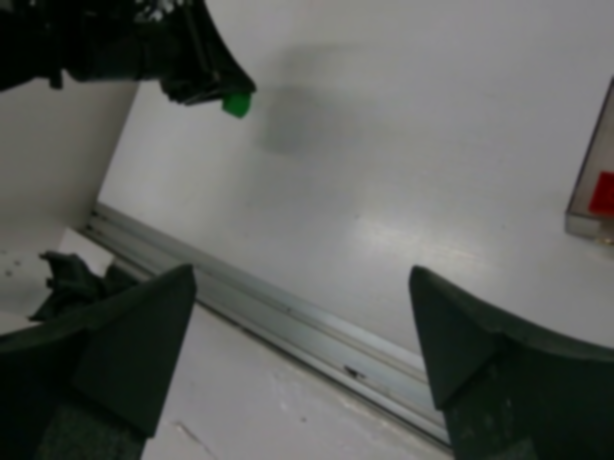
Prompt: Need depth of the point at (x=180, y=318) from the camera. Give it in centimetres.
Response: 13.6 cm.

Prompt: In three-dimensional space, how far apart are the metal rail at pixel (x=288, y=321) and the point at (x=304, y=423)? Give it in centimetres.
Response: 10.9 cm.

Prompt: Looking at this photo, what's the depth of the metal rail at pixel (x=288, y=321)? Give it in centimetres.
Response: 44.3 cm.

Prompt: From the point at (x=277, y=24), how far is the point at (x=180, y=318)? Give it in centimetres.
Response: 53.5 cm.

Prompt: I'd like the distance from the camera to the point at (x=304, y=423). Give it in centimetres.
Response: 39.0 cm.

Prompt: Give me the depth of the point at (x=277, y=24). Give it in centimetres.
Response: 55.4 cm.

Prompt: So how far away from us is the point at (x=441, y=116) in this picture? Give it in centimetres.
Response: 38.7 cm.

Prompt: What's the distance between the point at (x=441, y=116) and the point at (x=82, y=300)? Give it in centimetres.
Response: 48.4 cm.

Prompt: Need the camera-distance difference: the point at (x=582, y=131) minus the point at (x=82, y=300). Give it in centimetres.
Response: -15.9 cm.

